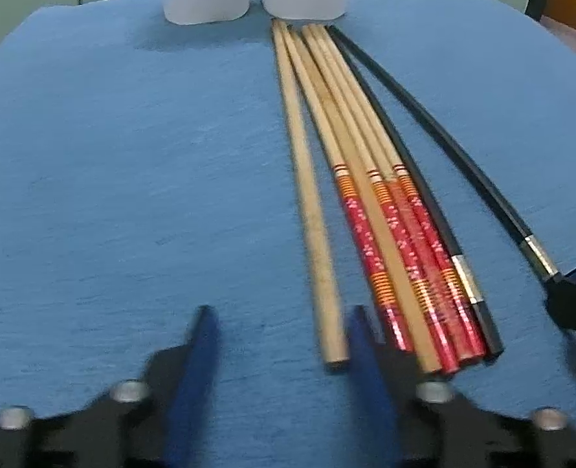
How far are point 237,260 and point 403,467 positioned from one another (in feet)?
0.297

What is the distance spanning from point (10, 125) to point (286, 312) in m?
0.191

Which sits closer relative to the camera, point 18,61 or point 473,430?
point 473,430

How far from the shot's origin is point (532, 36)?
305 mm

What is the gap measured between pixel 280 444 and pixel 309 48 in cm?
21.7

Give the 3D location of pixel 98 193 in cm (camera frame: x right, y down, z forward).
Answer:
(-7.9, -1.6, 15.3)

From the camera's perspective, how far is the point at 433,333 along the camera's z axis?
4.66 inches

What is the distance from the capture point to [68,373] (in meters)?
0.107

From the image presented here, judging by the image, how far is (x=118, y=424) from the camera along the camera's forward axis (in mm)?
66

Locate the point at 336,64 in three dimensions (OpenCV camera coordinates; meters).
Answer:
(0.028, -0.097, 0.213)

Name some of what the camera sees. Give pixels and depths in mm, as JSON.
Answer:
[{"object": "blue table", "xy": [54, 200], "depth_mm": 150}]

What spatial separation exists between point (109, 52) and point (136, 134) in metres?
0.104

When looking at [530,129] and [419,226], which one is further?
[530,129]

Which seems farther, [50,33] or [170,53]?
[50,33]

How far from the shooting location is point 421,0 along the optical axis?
0.322 meters

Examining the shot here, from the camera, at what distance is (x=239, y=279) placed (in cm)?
13.2

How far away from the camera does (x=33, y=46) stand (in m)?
0.248

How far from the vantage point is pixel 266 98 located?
196mm
